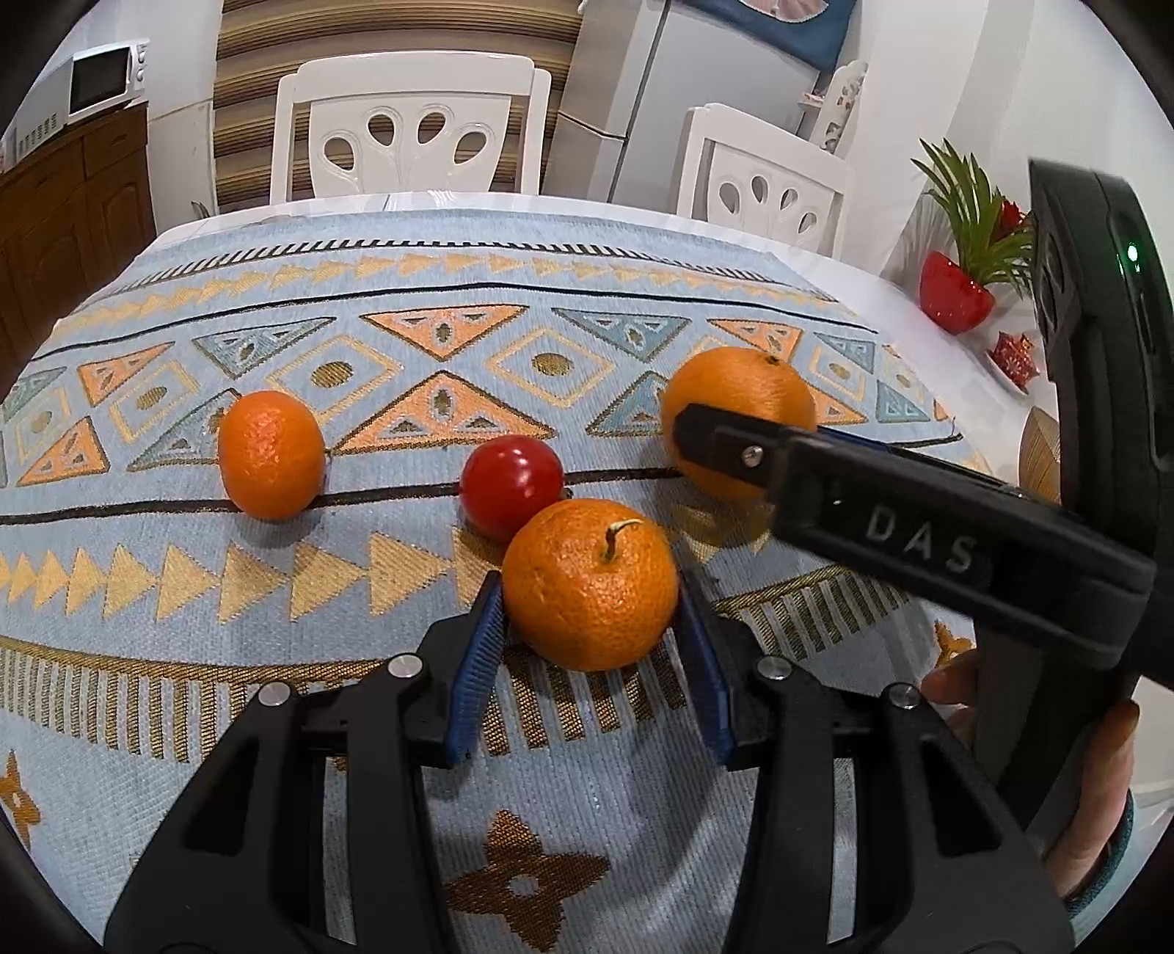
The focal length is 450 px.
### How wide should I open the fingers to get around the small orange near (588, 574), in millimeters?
43mm

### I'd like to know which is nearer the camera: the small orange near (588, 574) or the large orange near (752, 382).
the small orange

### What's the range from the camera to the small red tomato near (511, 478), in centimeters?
12.7cm

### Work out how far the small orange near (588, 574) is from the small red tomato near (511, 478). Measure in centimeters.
4.0cm

